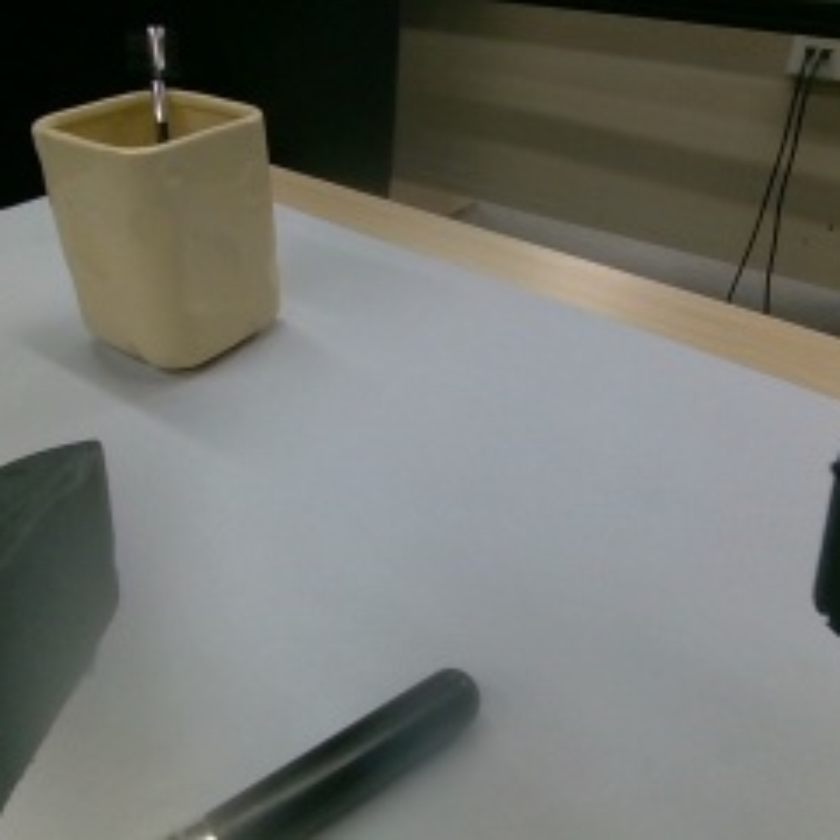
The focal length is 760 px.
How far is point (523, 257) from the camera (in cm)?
51.5
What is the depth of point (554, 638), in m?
0.24
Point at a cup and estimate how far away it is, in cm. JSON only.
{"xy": [166, 208], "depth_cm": 31.4}
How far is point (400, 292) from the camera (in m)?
0.43
